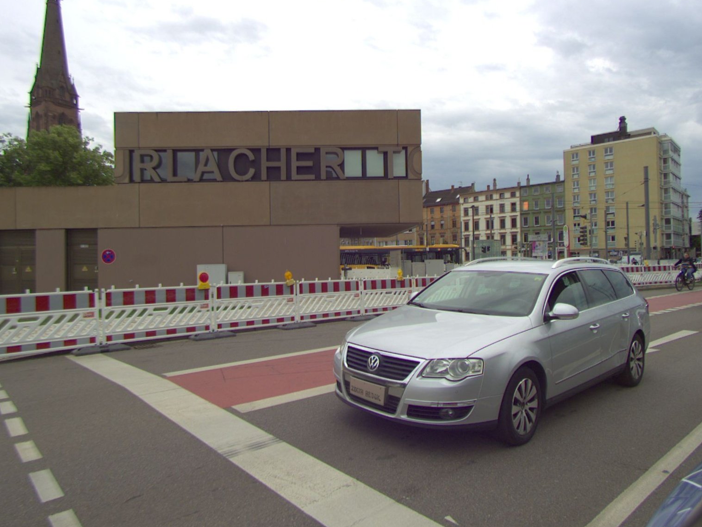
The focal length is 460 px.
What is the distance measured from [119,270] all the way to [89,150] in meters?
53.3

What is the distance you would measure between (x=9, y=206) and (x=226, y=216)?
8.91m

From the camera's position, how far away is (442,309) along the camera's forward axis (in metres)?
4.76

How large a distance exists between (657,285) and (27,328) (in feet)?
83.9

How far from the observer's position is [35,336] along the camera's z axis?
8.89 m

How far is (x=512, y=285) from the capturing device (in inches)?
265

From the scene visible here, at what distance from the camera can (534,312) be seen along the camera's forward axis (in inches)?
171

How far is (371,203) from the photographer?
758 inches

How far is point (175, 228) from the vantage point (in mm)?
18624

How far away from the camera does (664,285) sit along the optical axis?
2338cm

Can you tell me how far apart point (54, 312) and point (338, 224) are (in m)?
12.6

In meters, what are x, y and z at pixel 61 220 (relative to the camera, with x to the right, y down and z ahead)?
(-11.89, -1.69, 18.26)

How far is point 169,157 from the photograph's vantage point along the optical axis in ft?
61.2

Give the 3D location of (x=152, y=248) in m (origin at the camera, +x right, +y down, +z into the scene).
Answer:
(-8.19, -0.60, 18.57)

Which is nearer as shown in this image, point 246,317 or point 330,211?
point 246,317

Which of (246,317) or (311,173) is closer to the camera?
(246,317)

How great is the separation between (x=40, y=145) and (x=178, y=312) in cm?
5917

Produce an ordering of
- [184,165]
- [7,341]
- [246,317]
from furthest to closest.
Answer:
[184,165] > [246,317] > [7,341]

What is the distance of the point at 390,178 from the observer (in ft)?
63.4

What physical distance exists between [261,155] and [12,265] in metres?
11.3

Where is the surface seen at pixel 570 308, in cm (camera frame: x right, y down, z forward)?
(236, 46, 508)

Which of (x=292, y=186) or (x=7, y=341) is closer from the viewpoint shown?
(x=7, y=341)

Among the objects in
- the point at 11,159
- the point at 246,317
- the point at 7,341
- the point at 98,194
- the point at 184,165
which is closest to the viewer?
the point at 7,341
